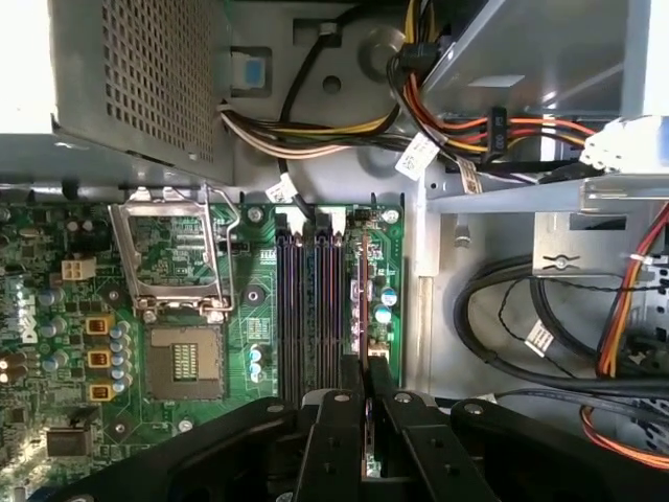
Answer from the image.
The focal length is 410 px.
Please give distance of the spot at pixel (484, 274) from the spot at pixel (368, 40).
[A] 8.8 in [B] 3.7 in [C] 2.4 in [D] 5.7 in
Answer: D
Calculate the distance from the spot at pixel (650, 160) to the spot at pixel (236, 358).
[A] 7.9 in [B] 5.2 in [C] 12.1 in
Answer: A
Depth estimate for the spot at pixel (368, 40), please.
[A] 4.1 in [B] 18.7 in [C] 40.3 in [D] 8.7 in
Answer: D
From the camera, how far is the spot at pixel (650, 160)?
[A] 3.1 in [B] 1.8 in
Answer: A
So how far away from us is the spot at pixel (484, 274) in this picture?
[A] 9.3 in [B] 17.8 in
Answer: A
